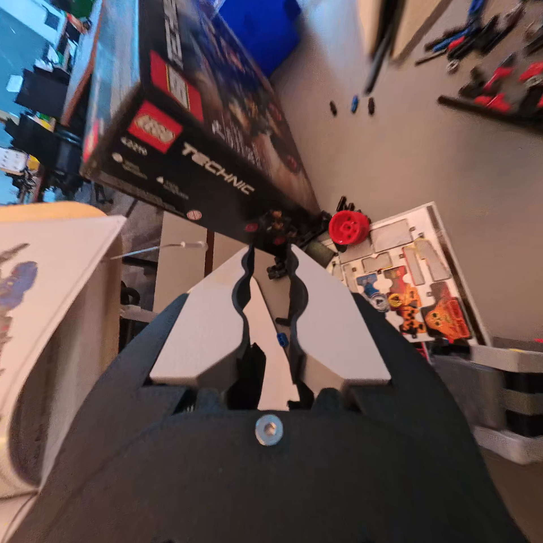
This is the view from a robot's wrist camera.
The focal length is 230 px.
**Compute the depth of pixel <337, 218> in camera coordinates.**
Roughly 21.5 centimeters.

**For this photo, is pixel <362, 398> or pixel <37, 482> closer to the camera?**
Pixel <362, 398> is nearer.

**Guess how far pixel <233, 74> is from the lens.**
Around 20.6 centimeters.

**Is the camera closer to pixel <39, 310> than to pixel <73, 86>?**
Yes.

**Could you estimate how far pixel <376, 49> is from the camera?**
Around 8.0 centimeters.

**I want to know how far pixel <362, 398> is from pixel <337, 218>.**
About 18.2 centimeters apart.

